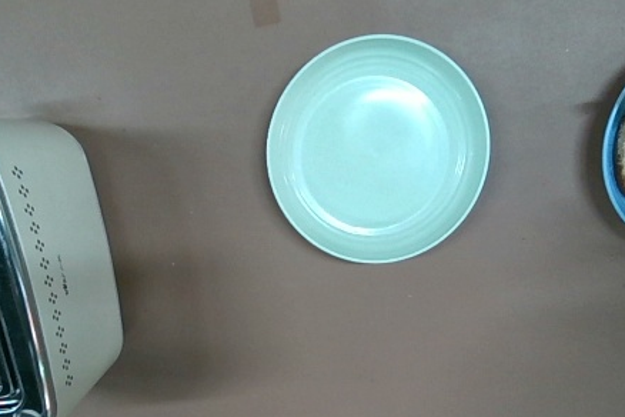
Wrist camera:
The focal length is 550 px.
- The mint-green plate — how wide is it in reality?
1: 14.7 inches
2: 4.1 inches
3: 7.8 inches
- 3: 7.8 inches
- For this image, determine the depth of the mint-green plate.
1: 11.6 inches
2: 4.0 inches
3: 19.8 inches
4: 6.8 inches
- 3: 19.8 inches
